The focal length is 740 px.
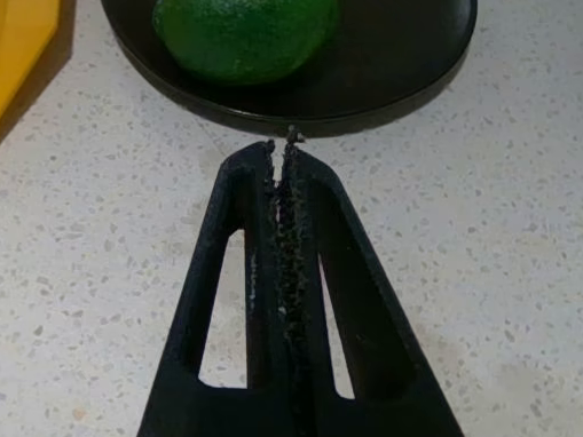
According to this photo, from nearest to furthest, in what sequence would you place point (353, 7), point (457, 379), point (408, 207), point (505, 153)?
point (457, 379) → point (408, 207) → point (505, 153) → point (353, 7)

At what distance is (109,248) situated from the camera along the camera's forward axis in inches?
12.39

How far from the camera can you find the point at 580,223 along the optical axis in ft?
1.18

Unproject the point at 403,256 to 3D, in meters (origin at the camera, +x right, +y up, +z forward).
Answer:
(0.049, -0.017, 0.336)

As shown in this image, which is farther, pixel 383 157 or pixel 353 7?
pixel 353 7

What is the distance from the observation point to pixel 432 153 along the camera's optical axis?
0.37m

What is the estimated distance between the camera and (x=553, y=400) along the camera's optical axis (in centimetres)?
31.2

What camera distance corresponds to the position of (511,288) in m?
0.34

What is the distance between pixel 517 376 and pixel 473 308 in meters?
0.03

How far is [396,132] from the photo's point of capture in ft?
1.22

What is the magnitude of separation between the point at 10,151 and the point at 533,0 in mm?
304

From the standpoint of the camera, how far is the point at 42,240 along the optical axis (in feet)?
1.02

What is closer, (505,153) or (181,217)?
(181,217)

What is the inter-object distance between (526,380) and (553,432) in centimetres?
2.2

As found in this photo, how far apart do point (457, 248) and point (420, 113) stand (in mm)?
77

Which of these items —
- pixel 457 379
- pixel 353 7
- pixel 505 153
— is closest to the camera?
pixel 457 379

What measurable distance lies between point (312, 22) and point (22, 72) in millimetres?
135

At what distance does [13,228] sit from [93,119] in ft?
0.23

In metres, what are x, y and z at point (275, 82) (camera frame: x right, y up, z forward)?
(-0.008, 0.067, 0.365)

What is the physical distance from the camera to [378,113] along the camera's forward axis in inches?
14.78

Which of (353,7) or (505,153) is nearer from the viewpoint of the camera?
(505,153)

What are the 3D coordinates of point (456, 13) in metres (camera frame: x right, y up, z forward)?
(0.086, 0.108, 0.396)

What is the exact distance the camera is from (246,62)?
33.0 cm
